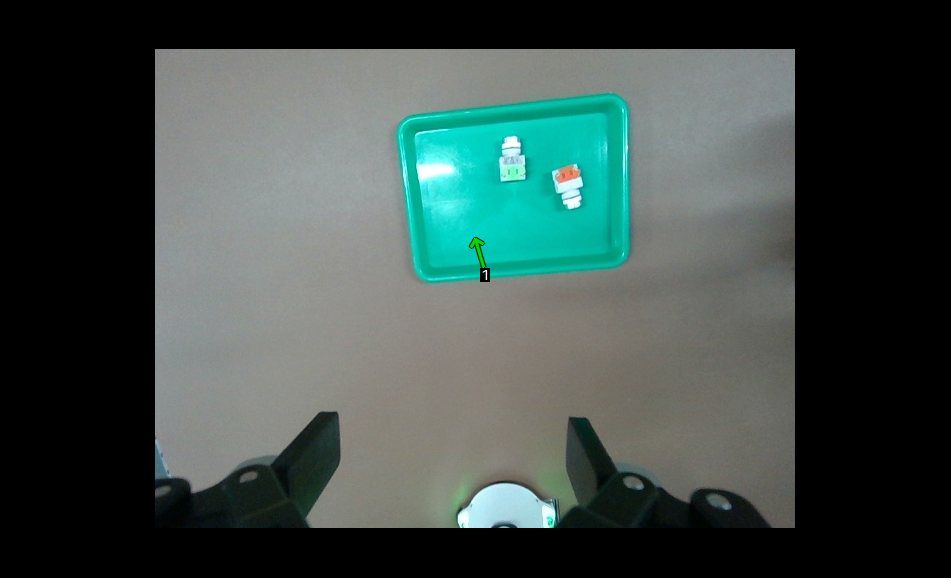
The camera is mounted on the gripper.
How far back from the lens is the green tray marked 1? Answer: roughly 626 mm
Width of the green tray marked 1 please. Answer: roughly 337 mm
